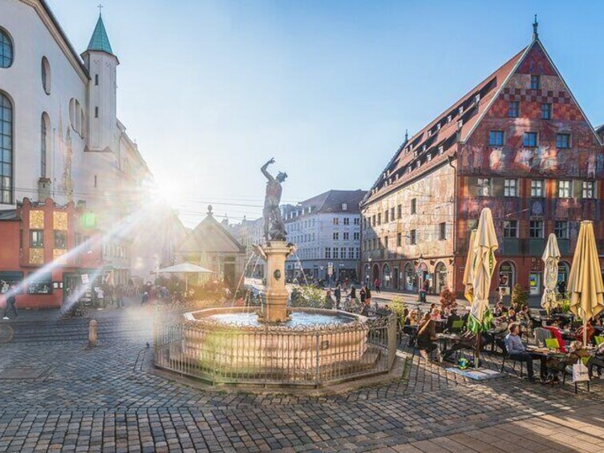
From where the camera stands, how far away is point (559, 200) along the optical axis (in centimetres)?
3957

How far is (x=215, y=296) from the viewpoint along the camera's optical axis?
3158 centimetres

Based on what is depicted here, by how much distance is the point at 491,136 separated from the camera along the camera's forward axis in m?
38.7

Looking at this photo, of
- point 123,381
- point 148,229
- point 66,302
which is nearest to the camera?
point 123,381

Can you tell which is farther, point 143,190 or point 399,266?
point 143,190

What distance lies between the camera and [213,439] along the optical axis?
716 cm

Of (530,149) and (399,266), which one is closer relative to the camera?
(530,149)

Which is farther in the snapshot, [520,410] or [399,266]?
[399,266]

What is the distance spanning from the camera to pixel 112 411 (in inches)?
332

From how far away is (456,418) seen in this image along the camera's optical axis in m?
8.13

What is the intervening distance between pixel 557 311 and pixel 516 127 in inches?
911

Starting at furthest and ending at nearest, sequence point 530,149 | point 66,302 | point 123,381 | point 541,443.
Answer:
point 530,149, point 66,302, point 123,381, point 541,443

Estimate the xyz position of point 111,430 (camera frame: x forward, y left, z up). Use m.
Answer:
(7.54, 3.07, -3.29)

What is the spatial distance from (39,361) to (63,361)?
72 cm

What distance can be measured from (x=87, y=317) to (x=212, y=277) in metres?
15.6

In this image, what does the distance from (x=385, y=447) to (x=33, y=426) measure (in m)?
5.69

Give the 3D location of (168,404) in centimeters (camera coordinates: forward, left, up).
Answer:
(885, 255, -339)

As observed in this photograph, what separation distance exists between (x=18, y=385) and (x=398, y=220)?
4420cm

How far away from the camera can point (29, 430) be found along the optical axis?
7.44 m

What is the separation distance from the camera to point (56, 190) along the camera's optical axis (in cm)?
4125

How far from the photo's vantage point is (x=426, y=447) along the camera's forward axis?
6.88 m

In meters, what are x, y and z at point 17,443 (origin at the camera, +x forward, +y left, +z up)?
(6.95, 4.22, -3.22)

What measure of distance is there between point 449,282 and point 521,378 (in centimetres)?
2826
